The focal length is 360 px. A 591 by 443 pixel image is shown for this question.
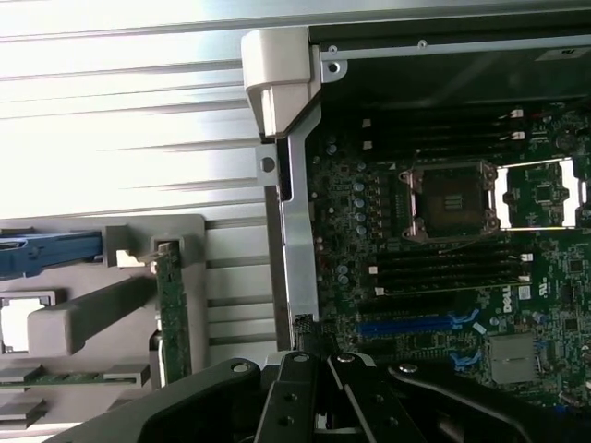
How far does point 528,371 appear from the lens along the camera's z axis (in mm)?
355

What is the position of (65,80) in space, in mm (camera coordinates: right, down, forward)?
(-232, -147, 364)

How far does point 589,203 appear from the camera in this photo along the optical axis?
351 millimetres

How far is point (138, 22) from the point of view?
36.3 centimetres

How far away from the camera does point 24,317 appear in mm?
347

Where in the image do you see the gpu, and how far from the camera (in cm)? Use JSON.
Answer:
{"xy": [173, 318], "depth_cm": 30.8}

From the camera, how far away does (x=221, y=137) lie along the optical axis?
0.366 meters

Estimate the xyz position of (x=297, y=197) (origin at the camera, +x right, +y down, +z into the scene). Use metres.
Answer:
(0.002, -0.017, 0.215)

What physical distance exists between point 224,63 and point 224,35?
28 millimetres

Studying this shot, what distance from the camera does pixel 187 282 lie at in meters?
0.363

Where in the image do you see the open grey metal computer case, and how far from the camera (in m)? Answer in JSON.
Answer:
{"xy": [295, 231], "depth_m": 0.207}

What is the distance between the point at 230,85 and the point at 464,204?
0.849ft

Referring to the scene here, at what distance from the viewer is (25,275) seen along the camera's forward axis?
23.2 centimetres

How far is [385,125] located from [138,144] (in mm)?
246

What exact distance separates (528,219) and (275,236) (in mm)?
249

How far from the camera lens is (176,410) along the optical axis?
8.3 cm

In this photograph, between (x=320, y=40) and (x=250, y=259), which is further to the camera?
(x=250, y=259)

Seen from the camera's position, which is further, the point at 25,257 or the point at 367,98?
the point at 367,98

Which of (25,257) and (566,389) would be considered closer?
(25,257)
